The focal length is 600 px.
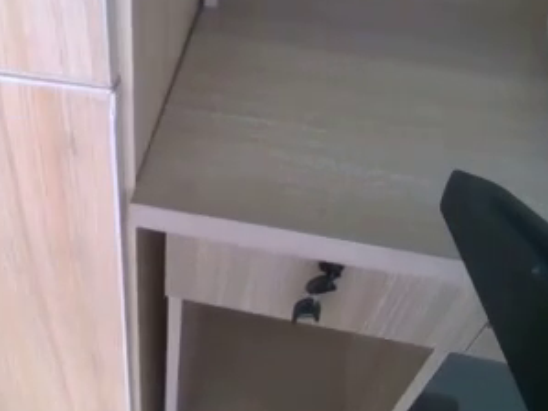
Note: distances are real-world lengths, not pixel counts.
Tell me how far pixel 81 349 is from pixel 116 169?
27.8 cm

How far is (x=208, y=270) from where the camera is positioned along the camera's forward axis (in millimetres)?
517

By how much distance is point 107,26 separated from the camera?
34.7 centimetres

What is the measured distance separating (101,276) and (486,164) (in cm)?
34.3

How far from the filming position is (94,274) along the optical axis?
1.700 ft

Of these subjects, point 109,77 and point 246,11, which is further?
point 246,11

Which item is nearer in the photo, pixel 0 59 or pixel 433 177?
pixel 0 59

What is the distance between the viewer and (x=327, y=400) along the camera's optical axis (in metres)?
0.940

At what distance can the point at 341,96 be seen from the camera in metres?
0.575

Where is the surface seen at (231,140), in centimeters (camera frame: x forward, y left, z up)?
(51.5, 3.8, 5.4)

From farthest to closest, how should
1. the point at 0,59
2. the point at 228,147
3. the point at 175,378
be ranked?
the point at 175,378 → the point at 228,147 → the point at 0,59

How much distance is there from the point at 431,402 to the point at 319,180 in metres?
0.734

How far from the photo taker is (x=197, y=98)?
54.5 centimetres

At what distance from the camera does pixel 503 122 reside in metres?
0.583

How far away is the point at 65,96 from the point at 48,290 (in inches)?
9.32

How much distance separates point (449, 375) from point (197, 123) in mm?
810

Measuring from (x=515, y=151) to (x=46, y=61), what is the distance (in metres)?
0.400

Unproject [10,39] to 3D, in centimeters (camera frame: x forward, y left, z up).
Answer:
(35.3, 16.6, 10.5)

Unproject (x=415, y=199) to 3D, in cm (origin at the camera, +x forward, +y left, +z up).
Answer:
(50.1, -10.7, 0.4)

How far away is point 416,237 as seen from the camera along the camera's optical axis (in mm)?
474

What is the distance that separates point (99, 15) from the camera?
13.46 inches

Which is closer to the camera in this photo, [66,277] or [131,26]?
[131,26]

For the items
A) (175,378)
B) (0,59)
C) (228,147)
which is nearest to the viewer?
(0,59)
